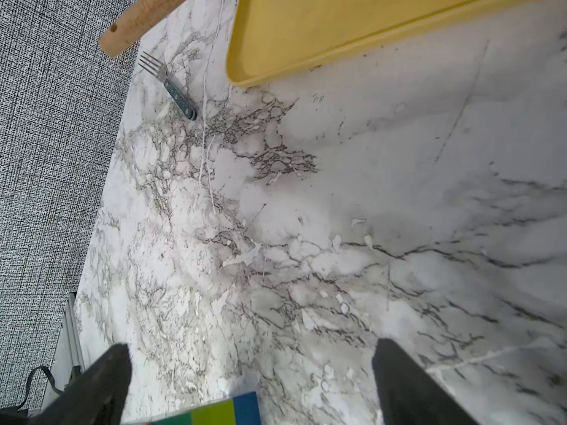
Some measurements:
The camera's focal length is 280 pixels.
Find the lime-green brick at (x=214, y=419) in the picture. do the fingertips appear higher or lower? higher
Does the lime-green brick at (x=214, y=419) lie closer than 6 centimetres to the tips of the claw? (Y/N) N
